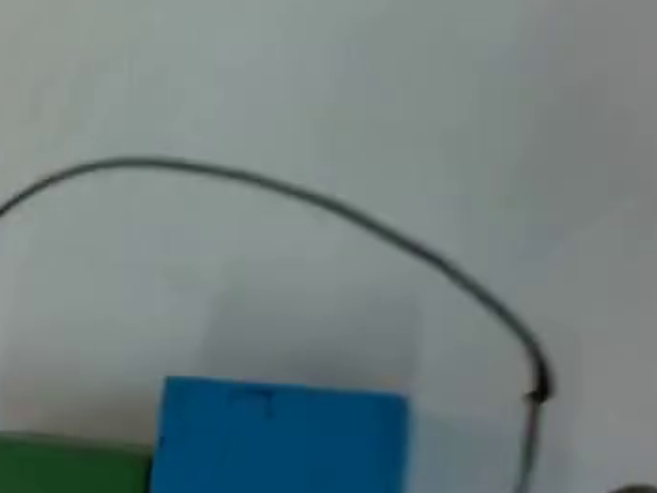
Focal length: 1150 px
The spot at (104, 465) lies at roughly 0.227 m from the camera.
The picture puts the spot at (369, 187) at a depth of 0.285 m.
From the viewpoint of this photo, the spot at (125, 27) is 0.300 m away.
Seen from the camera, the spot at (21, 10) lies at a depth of 0.305 m.
